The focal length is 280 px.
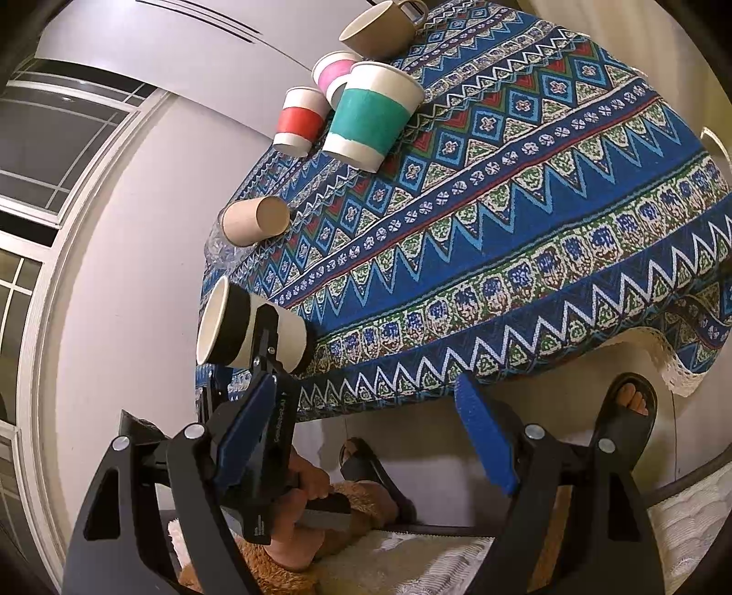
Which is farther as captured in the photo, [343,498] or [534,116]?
[343,498]

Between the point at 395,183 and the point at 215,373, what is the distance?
229 millimetres

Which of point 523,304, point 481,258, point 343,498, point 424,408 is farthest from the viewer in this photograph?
point 424,408

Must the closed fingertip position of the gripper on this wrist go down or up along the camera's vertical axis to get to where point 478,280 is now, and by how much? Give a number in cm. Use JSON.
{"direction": "up", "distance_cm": 5.0}

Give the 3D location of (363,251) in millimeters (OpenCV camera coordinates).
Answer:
(1, -43, 227)

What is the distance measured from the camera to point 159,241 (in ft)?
2.645

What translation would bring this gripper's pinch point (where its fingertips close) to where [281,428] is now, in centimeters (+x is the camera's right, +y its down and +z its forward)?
(-4.8, 3.6, 1.8)

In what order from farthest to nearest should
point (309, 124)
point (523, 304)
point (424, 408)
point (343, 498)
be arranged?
1. point (424, 408)
2. point (309, 124)
3. point (343, 498)
4. point (523, 304)

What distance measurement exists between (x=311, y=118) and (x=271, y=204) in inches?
5.29

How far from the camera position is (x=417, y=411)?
60.2cm

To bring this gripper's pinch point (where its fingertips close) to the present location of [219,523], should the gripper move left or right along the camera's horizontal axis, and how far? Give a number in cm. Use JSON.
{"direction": "left", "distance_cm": 3.4}

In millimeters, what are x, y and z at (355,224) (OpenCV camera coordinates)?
(-6, -70, 241)

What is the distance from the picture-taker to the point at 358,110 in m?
0.186

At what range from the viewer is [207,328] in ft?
0.679

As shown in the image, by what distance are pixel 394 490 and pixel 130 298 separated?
0.950 metres

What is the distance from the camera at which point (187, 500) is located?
0.149ft

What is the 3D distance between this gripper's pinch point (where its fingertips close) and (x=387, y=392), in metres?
0.059

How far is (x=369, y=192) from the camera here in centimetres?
23.7

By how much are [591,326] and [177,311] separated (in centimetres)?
100.8

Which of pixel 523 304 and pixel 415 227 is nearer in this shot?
pixel 523 304

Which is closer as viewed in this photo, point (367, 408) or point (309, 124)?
point (367, 408)

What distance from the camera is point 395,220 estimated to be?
20.7 cm

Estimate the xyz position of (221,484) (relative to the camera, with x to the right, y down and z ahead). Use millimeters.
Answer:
(-41, 52, 62)

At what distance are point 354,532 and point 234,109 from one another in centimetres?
184.1

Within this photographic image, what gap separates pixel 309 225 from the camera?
0.297m

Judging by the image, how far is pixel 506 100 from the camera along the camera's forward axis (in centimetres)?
15.1

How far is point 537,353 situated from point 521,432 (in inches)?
2.61
